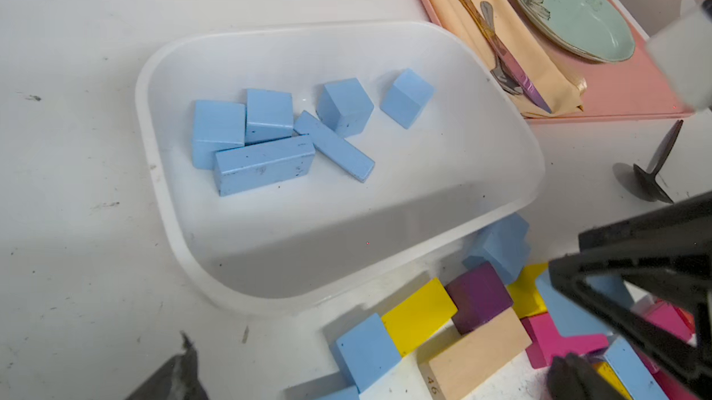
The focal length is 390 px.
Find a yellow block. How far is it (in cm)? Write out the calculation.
Position in the image: (425, 311)
Endpoints: (391, 338), (448, 295)
Apparent span = sqrt((448 - 391)^2 + (338 - 295)^2) = 71 px
Actual span ≈ 4.6 cm
Distance = focal length * actual span / apparent span = 390 * 4.6 / 71 = 25.3 cm
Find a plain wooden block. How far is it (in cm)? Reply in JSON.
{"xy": [486, 350], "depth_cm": 23.7}
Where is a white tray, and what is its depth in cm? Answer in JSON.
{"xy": [273, 247], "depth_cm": 24.0}
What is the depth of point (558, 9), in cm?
54.4
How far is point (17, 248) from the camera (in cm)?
19.8
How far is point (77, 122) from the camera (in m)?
0.243
